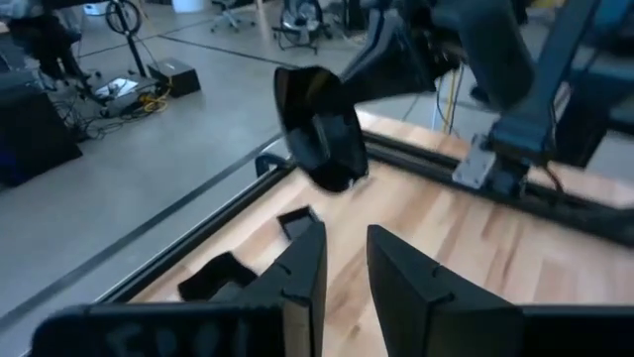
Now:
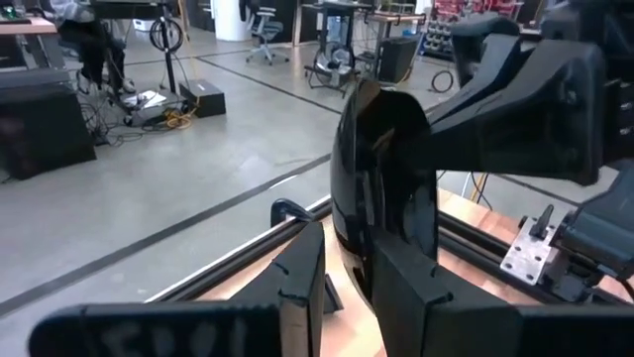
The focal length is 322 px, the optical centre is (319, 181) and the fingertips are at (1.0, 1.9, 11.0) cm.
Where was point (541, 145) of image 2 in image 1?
[407, 76]
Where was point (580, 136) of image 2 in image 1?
[415, 67]
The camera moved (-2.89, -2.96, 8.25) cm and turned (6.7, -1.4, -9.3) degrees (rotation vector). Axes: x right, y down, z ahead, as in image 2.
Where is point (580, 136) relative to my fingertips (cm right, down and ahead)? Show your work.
In image 1: (415, 67)
Lens distortion: small
With the camera's turn undone = (415, 67) rotated by (-6.7, 1.4, 9.3) degrees = (434, 124)
Parallax in x = 434 - 580 = -146 px
Pixels from centre = 434 - 319 = 115 px
Depth = (focal length * move right - pixels from centre * move ahead) / parallax = (322 * (-2.89) - 115 * 8.25) / (-146) = (-930.58 - 948.75) / (-146) = -1879.33 / (-146) = 12.9 cm
Right of the camera = (x - centre x) * depth / focal length = (580 - 319) * 12.9 / 322 = 10.5 cm
Down from the camera = (y - centre y) * depth / focal length = (136 - 181) * 12.9 / 322 = -1.8 cm
Offset = (right, down, depth) - fingertips = (10.5, -1.8, 12.9) - (1.0, 1.9, 11.0) = (9.5, -3.7, 1.9) cm
Between the fingers? no
